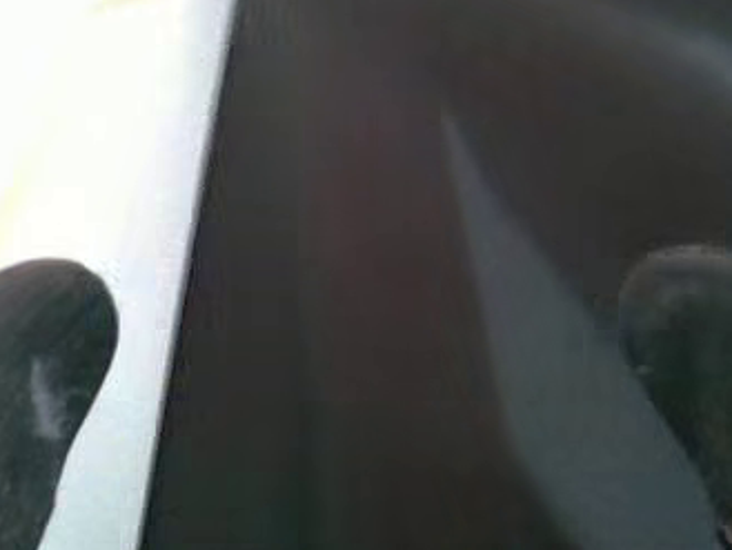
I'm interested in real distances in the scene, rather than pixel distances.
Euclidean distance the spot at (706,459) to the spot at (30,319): 2.6 inches
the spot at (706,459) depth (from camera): 3.5 inches
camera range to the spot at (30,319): 3.3 inches
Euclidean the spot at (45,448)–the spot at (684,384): 2.4 inches
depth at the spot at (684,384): 3.6 inches
